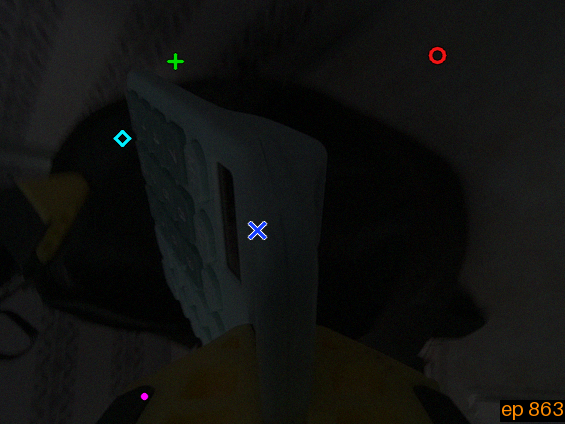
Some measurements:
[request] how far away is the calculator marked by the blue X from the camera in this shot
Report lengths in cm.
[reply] Approx. 5.9 centimetres.
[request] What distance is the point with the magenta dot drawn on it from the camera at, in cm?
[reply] Approx. 6.0 centimetres.
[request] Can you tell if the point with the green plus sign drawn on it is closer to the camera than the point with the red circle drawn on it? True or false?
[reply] False.
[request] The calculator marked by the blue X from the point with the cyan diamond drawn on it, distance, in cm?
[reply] Approx. 24.2 centimetres.
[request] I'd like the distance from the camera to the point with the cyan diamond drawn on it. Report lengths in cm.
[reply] Approx. 26.2 centimetres.
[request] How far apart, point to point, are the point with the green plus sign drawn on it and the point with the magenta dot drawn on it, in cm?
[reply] Approx. 56.0 centimetres.
